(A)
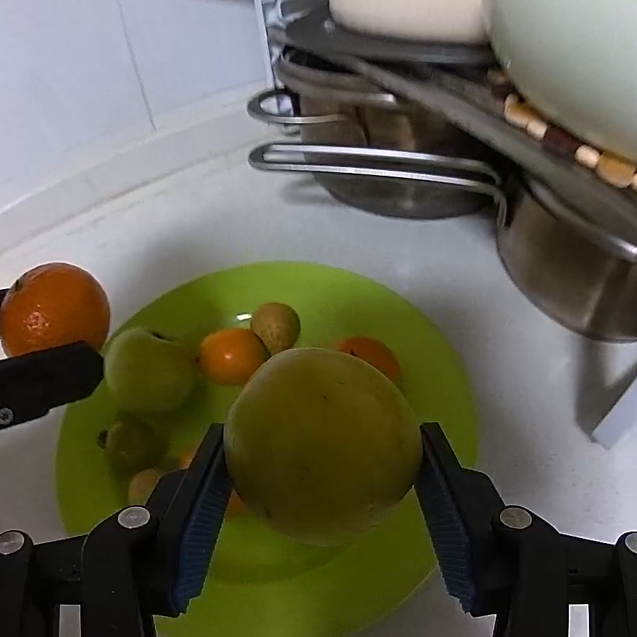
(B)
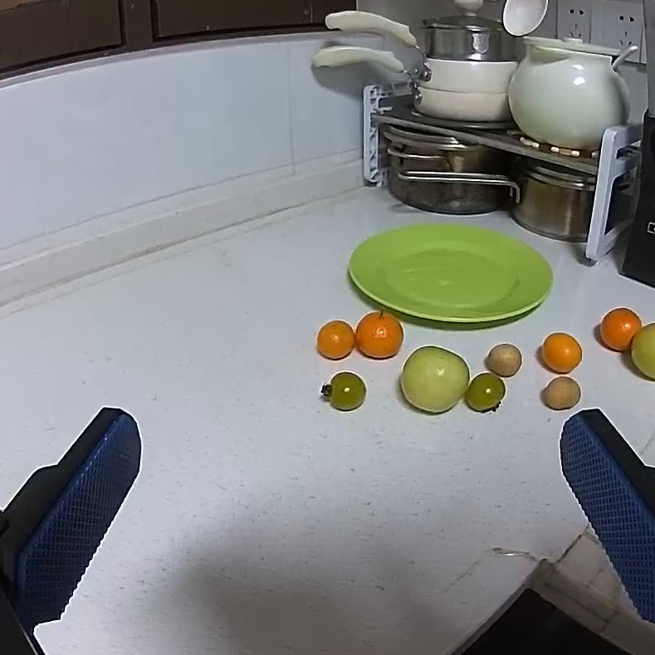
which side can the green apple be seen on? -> Right.
